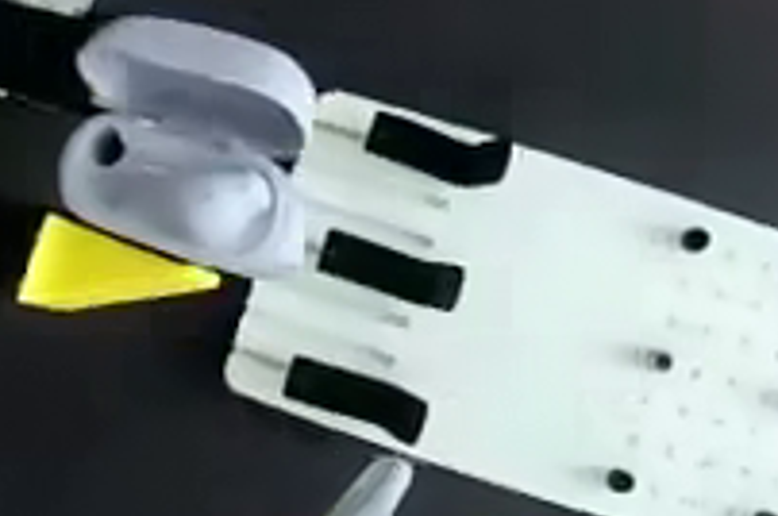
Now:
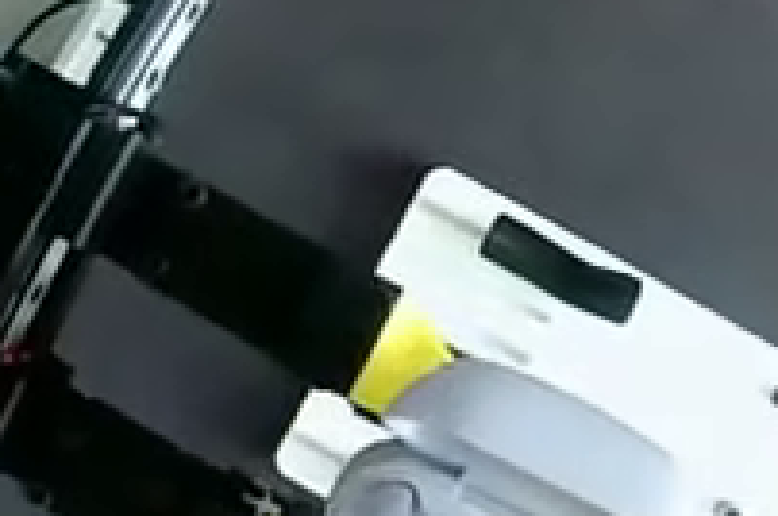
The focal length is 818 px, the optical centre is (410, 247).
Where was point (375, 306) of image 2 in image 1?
moved
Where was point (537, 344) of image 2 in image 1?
[438, 229]
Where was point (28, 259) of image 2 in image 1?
out of view
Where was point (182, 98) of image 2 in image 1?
hidden
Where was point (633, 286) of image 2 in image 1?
[503, 150]
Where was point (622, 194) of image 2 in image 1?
[495, 83]
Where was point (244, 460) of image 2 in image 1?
[198, 382]
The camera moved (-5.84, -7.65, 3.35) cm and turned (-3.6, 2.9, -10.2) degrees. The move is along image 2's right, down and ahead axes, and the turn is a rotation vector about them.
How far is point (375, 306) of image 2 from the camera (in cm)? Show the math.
Same point in image 1: it moved, so can't triangulate
Depth by eye: about 12.9 cm
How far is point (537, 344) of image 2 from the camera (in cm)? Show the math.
Same point in image 1: (438, 229)
Lens distortion: small
Corrected for the turn = (438, 229) rotated by (3.6, -2.9, 10.2) degrees = (404, 179)
Shift in y = 179 - 344 = -165 px
Pixels from centre = 179 - 247 = -68 px
Depth = (focal length * move down - pixels from centre * move ahead) / shift = (818 * (-7.65) - (-68) * 3.35) / (-165) = (-6257.7 - (-227.8)) / (-165) = -6029.9 / (-165) = 36.5 cm
